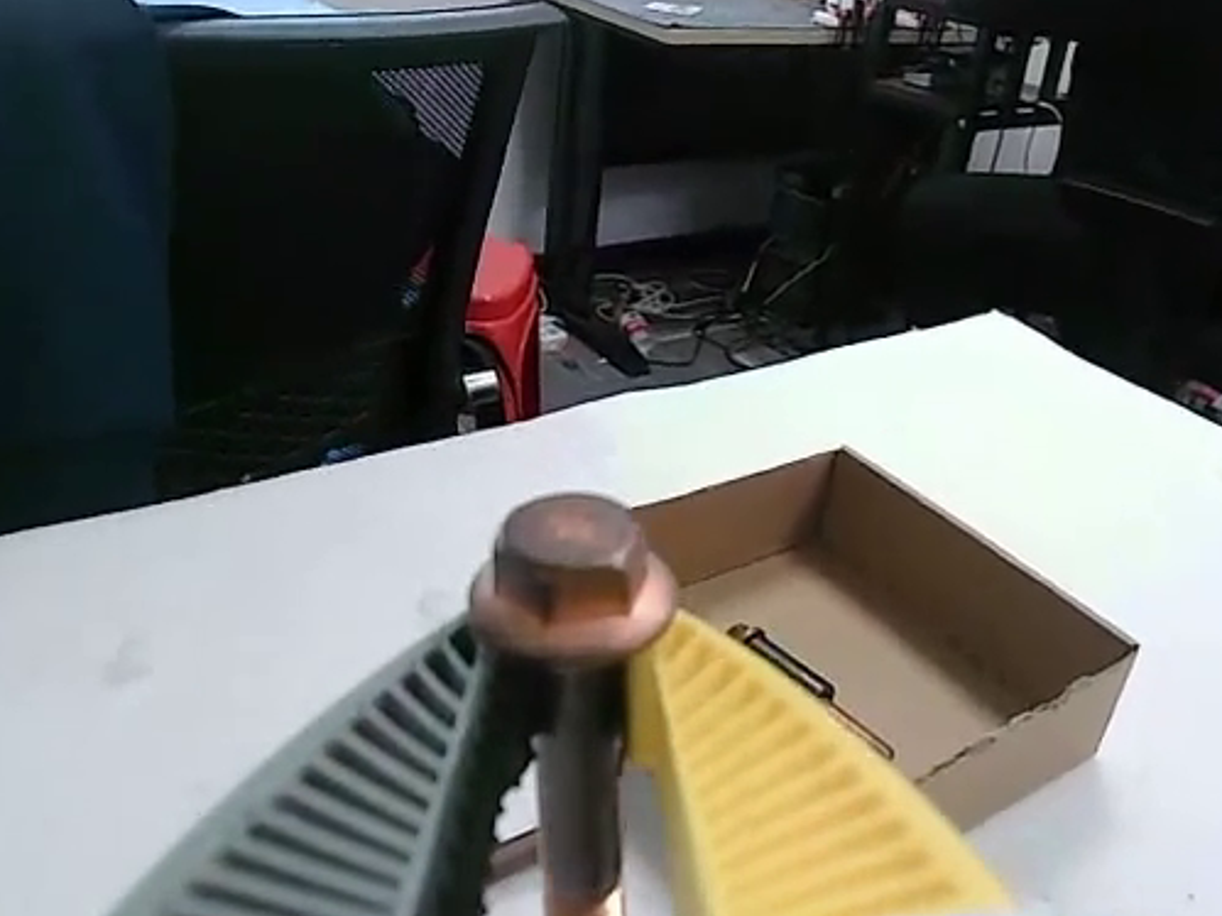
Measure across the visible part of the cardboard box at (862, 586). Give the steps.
True size ≈ 16.2 cm
Opposite edges: (733, 483), (1079, 760)
Size in the image = sqrt((1079 - 733)^2 + (760 - 483)^2) = 443 px
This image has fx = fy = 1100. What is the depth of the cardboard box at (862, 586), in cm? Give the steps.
Distance from the camera = focal length * true size / size in the image = 1100 * 16.2 / 443 = 40.2 cm
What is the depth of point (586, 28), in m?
2.21
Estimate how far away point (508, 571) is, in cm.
11.1
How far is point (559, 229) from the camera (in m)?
2.39
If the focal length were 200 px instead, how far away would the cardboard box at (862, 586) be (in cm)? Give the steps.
Distance from the camera = focal length * true size / size in the image = 200 * 16.2 / 443 = 7.3 cm
